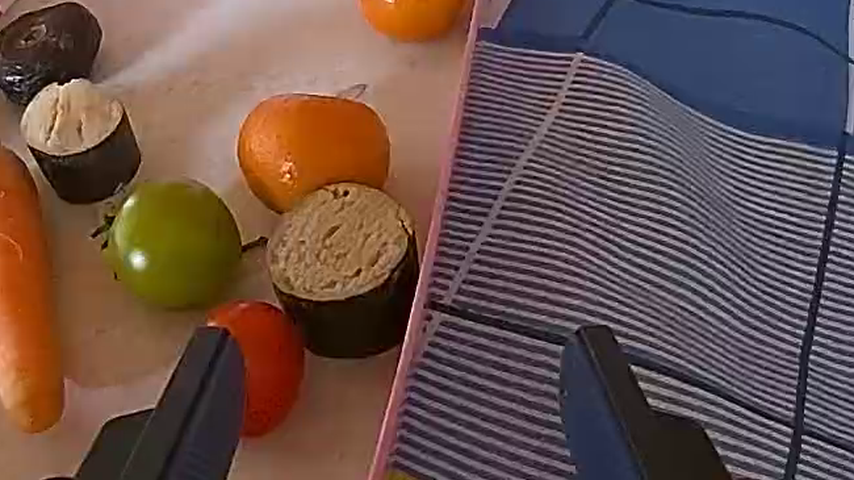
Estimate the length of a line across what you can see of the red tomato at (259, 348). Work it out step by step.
Real size ≈ 2.9 cm
Opposite edges: (244, 300), (283, 422)
Apparent size = sqrt((283 - 244)^2 + (422 - 300)^2) = 128 px
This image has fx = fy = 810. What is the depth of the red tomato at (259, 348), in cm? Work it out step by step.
Depth = focal length * real size / apparent size = 810 * 2.9 / 128 = 18.4 cm
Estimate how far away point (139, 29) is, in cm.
29.9
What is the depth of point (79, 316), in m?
0.205
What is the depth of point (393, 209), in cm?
18.9
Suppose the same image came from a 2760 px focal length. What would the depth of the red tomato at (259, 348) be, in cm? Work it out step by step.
Depth = focal length * real size / apparent size = 2760 * 2.9 / 128 = 62.5 cm
